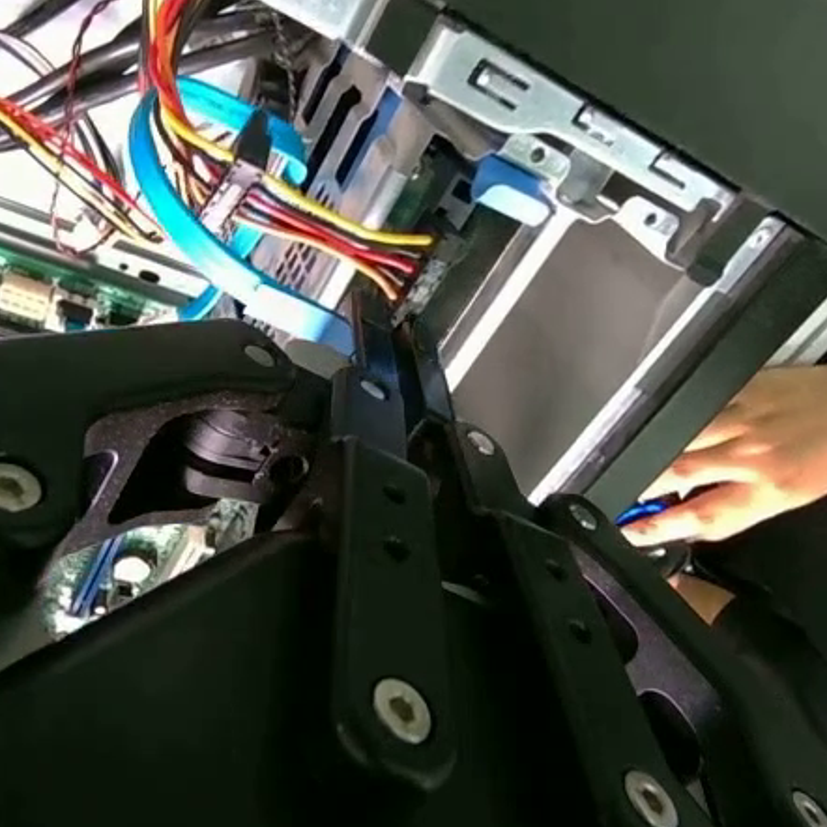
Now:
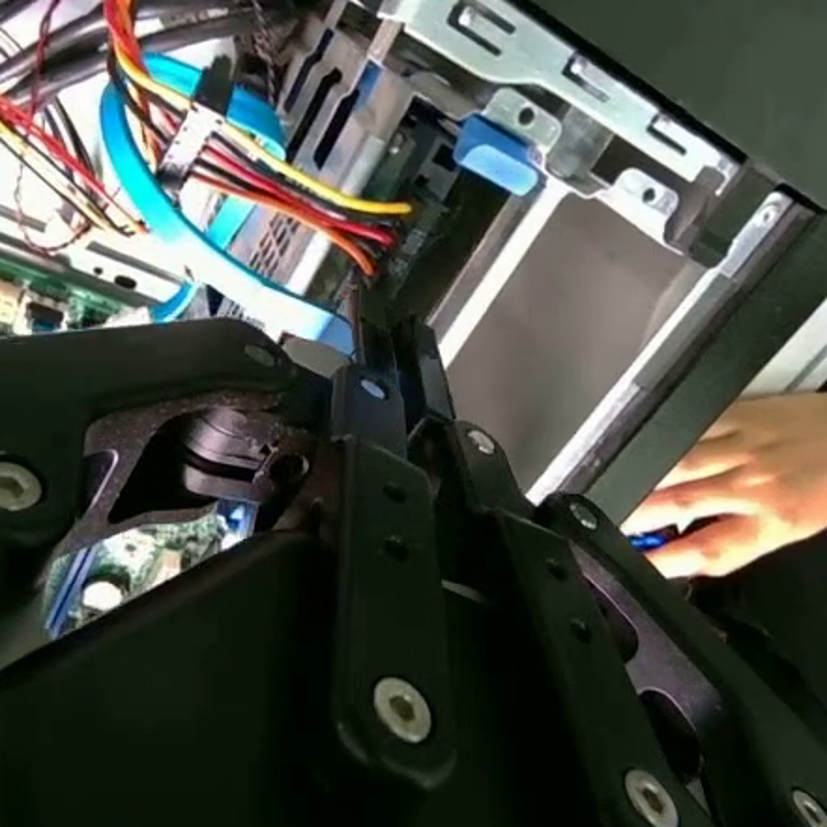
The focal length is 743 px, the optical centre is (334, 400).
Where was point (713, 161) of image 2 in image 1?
[711, 193]
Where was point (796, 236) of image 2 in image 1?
[787, 258]
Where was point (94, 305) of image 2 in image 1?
[120, 301]
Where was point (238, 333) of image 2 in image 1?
on the gripper
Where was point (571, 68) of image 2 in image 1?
[580, 118]
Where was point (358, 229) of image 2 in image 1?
[380, 258]
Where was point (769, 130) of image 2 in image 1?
[763, 166]
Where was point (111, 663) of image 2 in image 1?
on the gripper
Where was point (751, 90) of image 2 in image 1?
[745, 132]
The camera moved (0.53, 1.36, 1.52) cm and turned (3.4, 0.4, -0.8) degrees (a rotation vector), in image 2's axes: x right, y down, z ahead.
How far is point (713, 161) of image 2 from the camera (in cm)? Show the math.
In image 1: (711, 193)
Lens distortion: small
With the camera's turn undone = (711, 193) rotated by (-3.4, -0.4, 0.8) degrees = (702, 246)
Parallax in y = 246 − 161 = 85 px
Pixels from centre = 246 − 400 = -154 px
Depth = (focal length × move down − pixels from centre × move ahead) / parallax = (743 × 1.36 − (-154) × 1.52) / 85 = (1010.48 − (-234.08)) / 85 = 1244.56 / 85 = 14.6 cm
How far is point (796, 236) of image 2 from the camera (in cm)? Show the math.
In image 1: (787, 258)
Lens distortion: small
With the camera's turn undone = (787, 258) rotated by (-3.4, -0.4, 0.8) degrees = (777, 310)
Parallax in y = 310 − 236 = 74 px
Pixels from centre = 310 − 400 = -90 px
Depth = (focal length × move down − pixels from centre × move ahead) / parallax = (743 × 1.36 − (-90) × 1.52) / 74 = (1010.48 − (-136.8)) / 74 = 1147.28 / 74 = 15.5 cm
